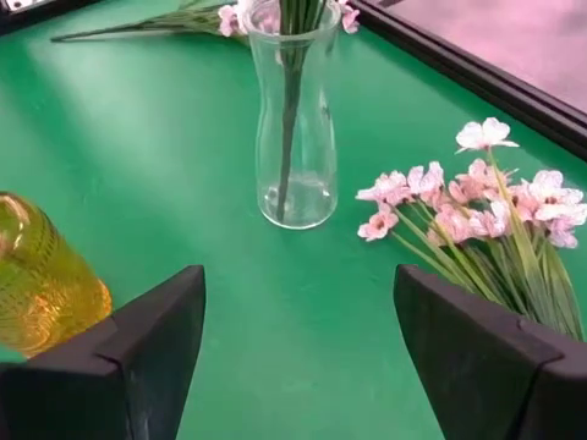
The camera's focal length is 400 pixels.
**Question:** Give the depth of the vase at (x=295, y=138) relative to the camera. I need it in centimetres. Tell me briefly.
**Answer:** From where the picture was taken, the vase at (x=295, y=138) is about 24.4cm away.

